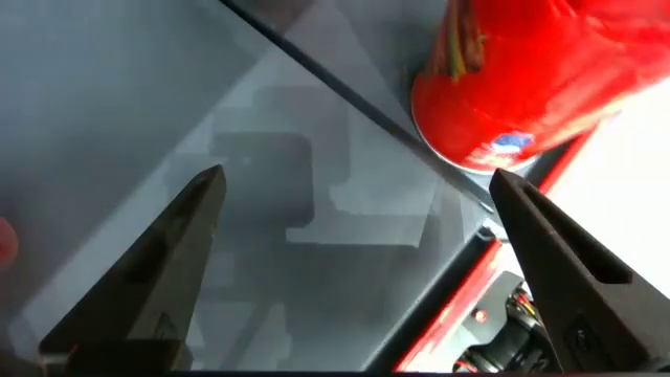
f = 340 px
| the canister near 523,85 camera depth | 10.0 cm |
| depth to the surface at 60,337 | 6.6 cm |
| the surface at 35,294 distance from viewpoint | 16.3 cm |
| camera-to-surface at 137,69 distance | 18.2 cm |
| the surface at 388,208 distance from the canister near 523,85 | 7.8 cm |
